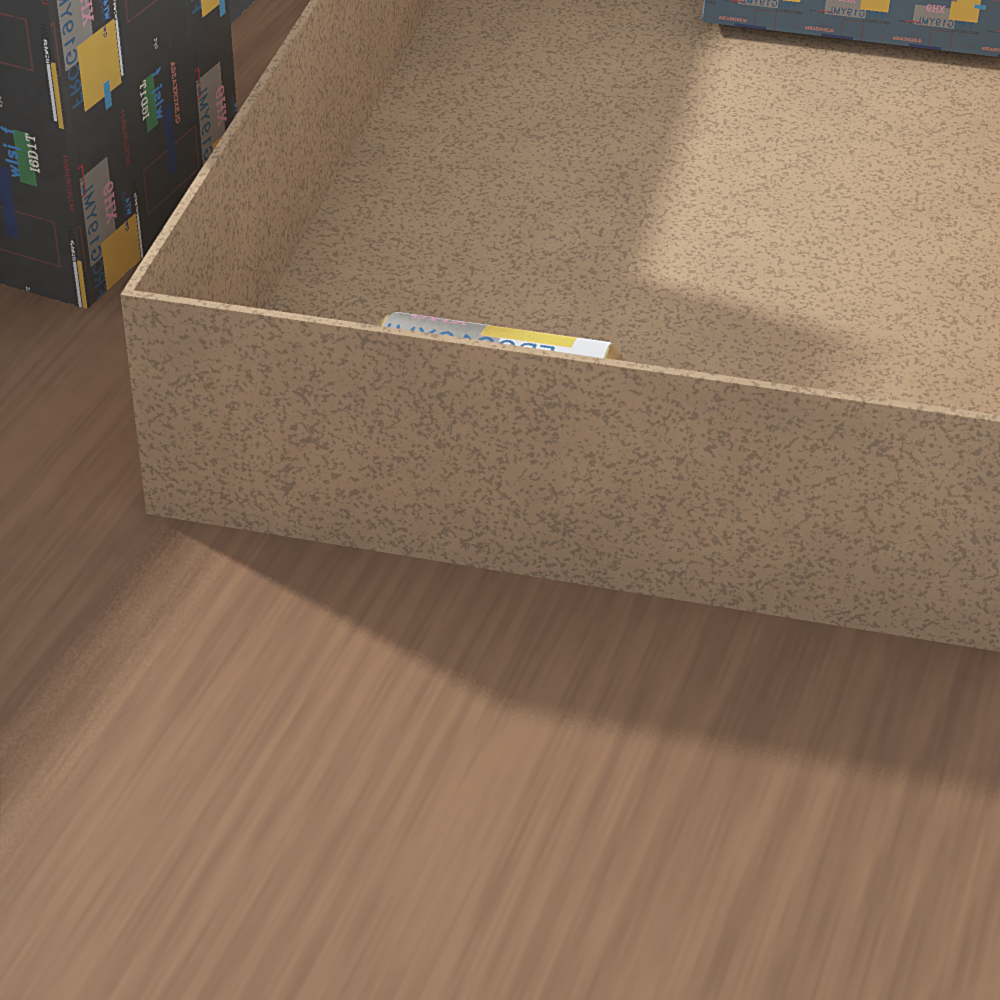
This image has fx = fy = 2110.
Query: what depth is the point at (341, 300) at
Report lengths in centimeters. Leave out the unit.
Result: 108.7
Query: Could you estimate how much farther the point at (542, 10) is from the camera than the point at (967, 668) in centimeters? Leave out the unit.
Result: 45.0
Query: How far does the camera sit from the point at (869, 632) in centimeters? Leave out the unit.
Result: 90.6
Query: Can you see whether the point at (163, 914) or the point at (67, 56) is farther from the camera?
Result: point at (67, 56)
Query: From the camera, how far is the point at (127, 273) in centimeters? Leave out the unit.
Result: 110.9
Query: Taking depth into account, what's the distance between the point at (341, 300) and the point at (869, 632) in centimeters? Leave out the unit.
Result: 34.1
